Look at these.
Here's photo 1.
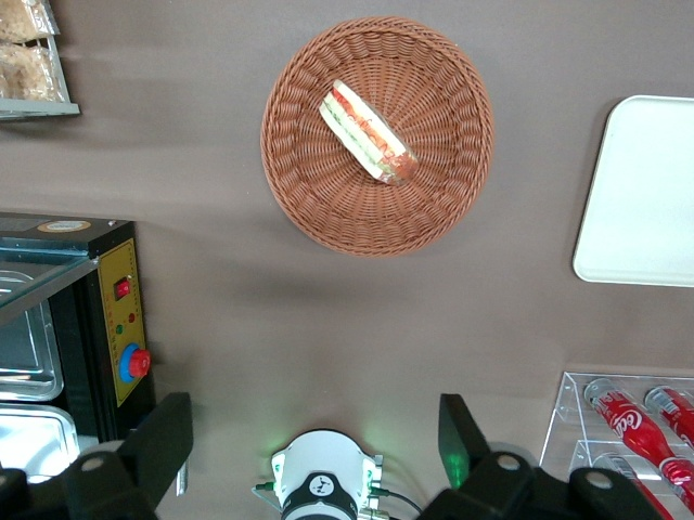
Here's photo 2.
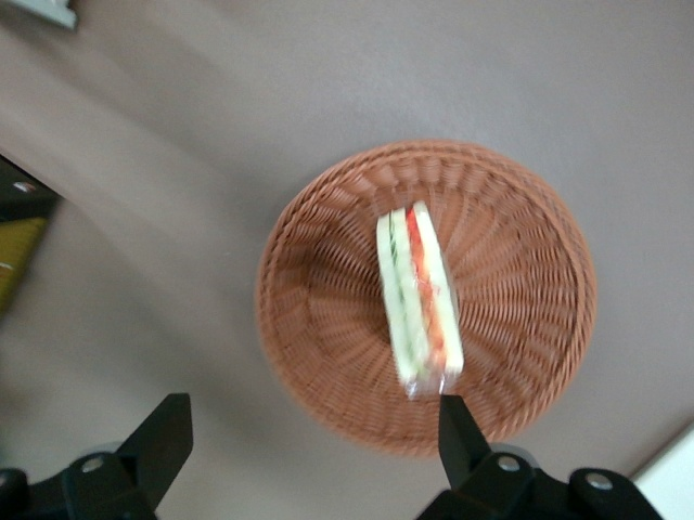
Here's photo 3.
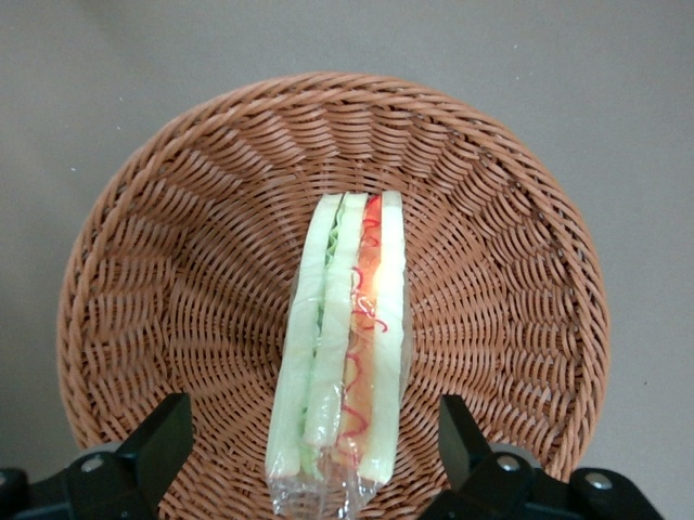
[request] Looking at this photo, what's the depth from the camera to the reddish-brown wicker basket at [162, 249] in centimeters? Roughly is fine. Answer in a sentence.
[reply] The range from the camera to the reddish-brown wicker basket at [162, 249] is 24 cm.
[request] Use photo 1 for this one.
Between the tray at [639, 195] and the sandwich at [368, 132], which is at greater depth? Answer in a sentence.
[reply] Between the tray at [639, 195] and the sandwich at [368, 132], the object deeper in the scene is the tray.
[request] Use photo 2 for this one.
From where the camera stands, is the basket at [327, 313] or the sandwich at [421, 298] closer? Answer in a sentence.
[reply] Out of the basket at [327, 313] and the sandwich at [421, 298], closest to the camera is the sandwich.
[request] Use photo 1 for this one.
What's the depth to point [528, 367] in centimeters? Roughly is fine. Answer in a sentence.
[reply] The range from the camera to point [528, 367] is 70 cm.
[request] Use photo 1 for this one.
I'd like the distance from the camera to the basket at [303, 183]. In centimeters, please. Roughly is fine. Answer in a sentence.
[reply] The z-distance from the camera to the basket at [303, 183] is 59 cm.
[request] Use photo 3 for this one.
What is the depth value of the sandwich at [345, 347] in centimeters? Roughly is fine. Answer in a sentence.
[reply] The depth of the sandwich at [345, 347] is 17 cm.
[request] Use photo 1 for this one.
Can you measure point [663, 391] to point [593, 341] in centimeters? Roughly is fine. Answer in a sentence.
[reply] Point [663, 391] and point [593, 341] sit about 15 cm from each other.
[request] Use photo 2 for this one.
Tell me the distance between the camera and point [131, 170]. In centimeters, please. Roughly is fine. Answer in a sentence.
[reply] The range from the camera to point [131, 170] is 41 cm.
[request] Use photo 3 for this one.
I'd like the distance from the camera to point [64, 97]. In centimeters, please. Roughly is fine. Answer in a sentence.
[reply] Point [64, 97] appears at a camera distance of 25 cm.
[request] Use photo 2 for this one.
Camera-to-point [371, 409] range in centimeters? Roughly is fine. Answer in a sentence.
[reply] The estimated depth of point [371, 409] from the camera is 42 cm.
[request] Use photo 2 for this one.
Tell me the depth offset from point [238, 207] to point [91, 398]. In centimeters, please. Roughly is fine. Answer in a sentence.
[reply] Relative to point [238, 207], point [91, 398] is further back by 6 cm.
